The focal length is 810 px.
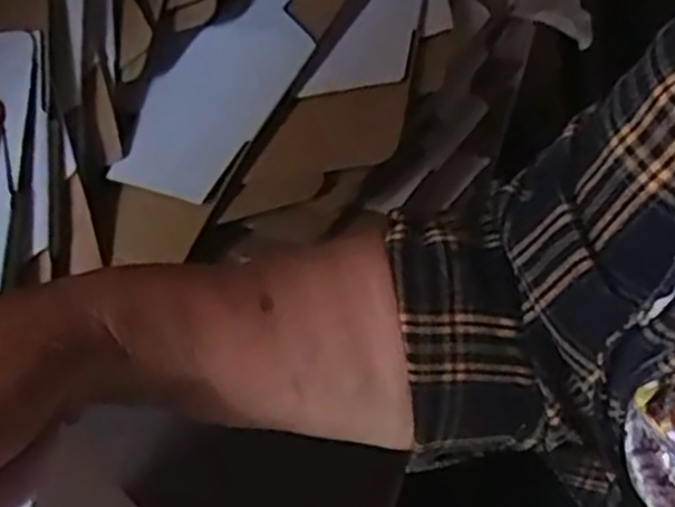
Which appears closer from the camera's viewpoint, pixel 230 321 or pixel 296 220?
pixel 230 321

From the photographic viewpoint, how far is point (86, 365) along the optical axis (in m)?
0.26

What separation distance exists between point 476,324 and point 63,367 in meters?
0.14

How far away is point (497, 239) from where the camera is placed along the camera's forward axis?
1.045 feet

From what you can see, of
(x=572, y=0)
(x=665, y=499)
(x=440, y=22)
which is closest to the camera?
(x=665, y=499)

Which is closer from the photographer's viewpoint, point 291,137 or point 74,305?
point 74,305

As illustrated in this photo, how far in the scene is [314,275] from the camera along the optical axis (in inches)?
11.72

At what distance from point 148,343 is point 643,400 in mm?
158

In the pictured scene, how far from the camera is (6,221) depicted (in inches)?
17.98

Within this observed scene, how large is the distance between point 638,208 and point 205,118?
33.0cm

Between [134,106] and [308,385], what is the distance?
0.30 m

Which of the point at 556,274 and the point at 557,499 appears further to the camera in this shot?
the point at 557,499

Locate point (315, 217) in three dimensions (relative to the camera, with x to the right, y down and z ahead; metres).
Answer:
(-0.012, -0.020, 0.464)

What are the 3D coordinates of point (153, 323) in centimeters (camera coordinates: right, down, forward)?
(-5.9, 2.3, 27.0)

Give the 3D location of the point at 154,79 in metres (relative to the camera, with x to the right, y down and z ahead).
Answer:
(-0.115, -0.110, 0.532)

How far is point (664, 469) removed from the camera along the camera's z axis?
22.5 cm

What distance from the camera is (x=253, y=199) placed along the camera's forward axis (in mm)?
467

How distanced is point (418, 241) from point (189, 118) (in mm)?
253

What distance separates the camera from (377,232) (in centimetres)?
31.4

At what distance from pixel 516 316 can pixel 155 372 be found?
0.433ft

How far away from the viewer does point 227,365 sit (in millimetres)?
279

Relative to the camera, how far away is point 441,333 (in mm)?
299

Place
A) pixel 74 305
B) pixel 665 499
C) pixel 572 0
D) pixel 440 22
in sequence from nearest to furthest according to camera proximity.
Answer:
1. pixel 665 499
2. pixel 74 305
3. pixel 440 22
4. pixel 572 0
